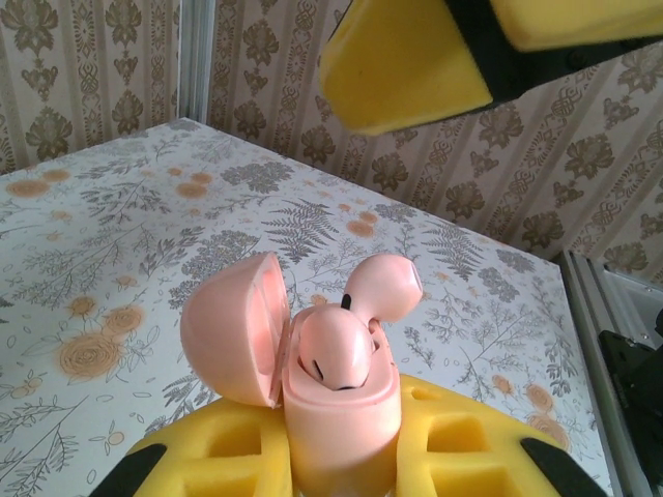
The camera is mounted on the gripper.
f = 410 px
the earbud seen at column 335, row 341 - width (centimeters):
1.2
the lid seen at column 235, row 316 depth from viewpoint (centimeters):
6.3
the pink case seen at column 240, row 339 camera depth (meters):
0.061
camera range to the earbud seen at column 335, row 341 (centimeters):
6.5
